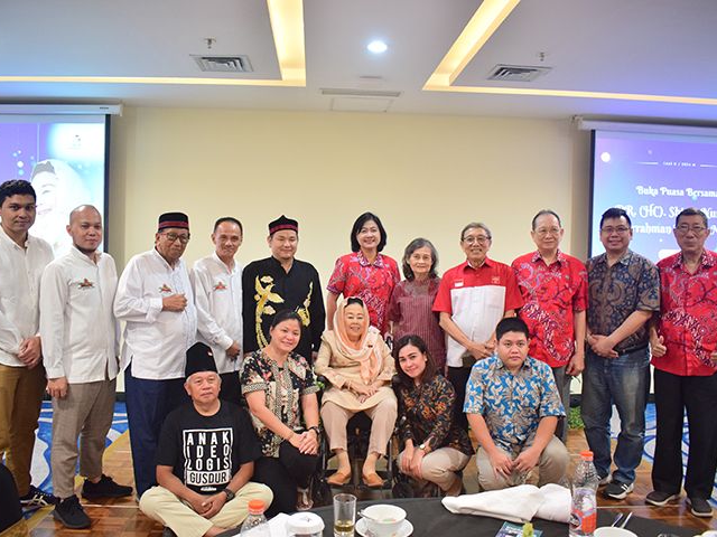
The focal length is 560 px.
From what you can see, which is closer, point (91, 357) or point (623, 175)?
point (91, 357)

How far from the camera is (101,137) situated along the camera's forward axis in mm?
5107

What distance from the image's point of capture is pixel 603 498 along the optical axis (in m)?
3.39

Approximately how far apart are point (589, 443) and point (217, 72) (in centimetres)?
369

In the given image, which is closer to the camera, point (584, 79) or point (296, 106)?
point (584, 79)

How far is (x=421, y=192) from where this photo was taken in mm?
5474

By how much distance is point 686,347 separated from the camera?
3.22 meters

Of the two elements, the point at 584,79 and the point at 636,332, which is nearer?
the point at 636,332

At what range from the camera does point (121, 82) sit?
14.8 feet

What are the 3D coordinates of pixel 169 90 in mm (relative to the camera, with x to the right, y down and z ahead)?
(-1606, -1520, 4712)

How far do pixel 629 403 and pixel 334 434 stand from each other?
5.84 feet

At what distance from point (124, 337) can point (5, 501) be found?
59.8 inches

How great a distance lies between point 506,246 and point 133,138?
3.76 metres

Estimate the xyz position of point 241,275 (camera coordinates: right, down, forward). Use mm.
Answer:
(-730, 45, 3459)

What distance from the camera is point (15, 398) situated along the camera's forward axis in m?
3.02

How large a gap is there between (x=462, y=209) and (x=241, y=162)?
2198 mm

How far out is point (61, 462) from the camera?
2900mm

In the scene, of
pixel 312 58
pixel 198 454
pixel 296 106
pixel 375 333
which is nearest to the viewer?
pixel 198 454

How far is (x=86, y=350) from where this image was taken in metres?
2.96

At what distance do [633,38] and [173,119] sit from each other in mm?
3887

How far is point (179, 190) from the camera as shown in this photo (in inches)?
208

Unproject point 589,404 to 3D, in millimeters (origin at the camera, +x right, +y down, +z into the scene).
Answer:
(1438, 846, 3482)

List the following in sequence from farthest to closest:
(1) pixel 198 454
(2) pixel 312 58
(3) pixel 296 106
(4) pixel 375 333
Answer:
(3) pixel 296 106, (2) pixel 312 58, (4) pixel 375 333, (1) pixel 198 454
